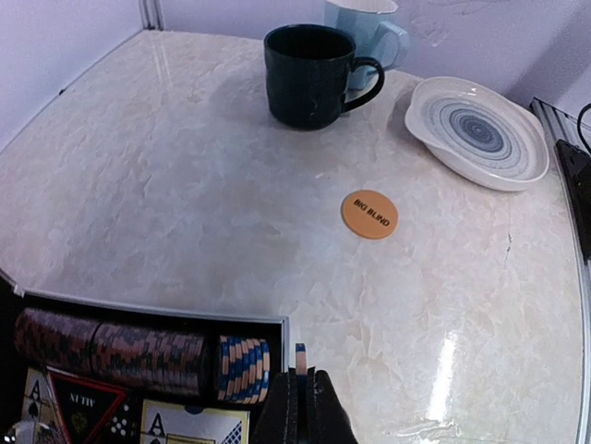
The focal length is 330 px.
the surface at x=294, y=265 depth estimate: 24.5 centimetres
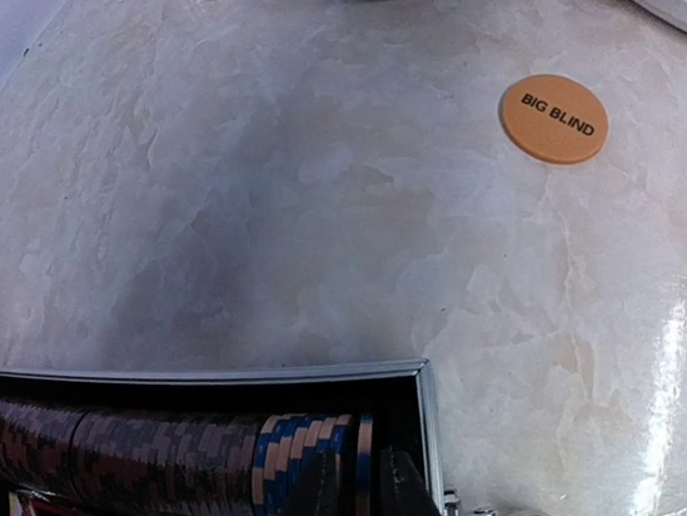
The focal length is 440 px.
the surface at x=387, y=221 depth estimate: 17.3 centimetres
